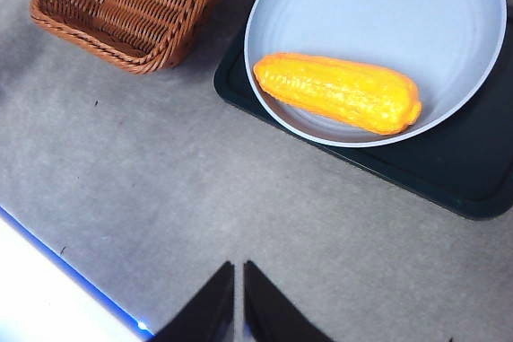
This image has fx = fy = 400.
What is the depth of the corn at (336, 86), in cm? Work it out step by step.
Physical span ≈ 13.2 cm
Edge pixels: (259, 61), (420, 113)
Span in the image = sqrt((420 - 259)^2 + (113 - 61)^2) = 169 px
Distance from the camera = focal length * physical span / span in the image = 400 * 13.2 / 169 = 31.2 cm
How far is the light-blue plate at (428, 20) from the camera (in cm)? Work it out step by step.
Physical span ≈ 19.0 cm
Edge pixels: (245, 54), (498, 54)
Span in the image = 498 - 245 = 253 px
Distance from the camera = focal length * physical span / span in the image = 400 * 19.0 / 253 = 30.0 cm
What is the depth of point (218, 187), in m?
0.368
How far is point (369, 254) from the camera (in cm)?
31.0
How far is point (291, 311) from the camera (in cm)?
8.8
